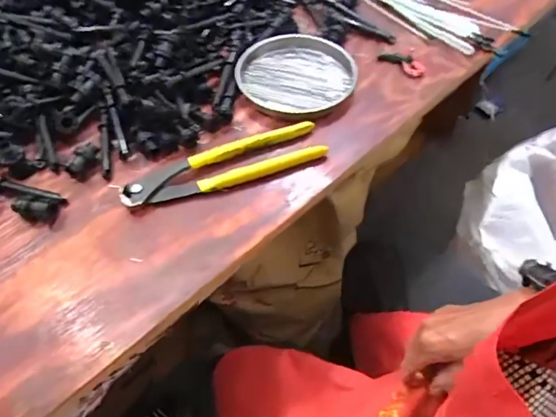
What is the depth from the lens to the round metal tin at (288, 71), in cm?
50.9
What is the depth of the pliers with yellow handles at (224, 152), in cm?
42.8
